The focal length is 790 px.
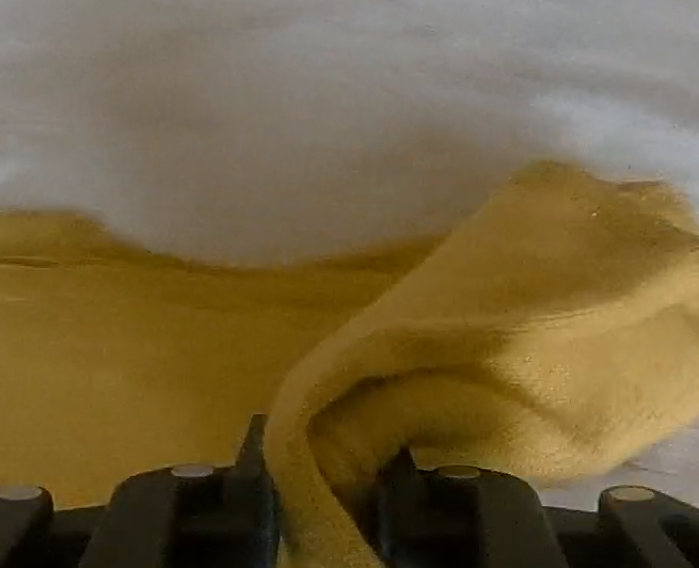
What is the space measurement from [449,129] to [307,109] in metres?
0.062

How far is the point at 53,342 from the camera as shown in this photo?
0.275 m

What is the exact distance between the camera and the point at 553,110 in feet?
0.962

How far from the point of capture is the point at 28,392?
0.831ft

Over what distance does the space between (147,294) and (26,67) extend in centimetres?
20.4

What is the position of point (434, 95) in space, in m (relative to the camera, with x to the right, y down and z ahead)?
(0.035, -0.075, 0.313)

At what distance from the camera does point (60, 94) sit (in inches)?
14.80

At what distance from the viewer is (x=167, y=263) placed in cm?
28.8

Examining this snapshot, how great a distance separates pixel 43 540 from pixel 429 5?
0.321 m

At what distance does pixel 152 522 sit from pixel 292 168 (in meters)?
0.231

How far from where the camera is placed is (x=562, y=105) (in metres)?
0.294

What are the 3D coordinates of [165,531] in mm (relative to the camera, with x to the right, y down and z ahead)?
(-20, 27, 83)

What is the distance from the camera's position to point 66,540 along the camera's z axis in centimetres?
8.5

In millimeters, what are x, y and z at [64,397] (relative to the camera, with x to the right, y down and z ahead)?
(-89, 36, 238)

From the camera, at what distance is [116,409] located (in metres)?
0.227

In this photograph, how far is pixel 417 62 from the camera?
1.076 feet
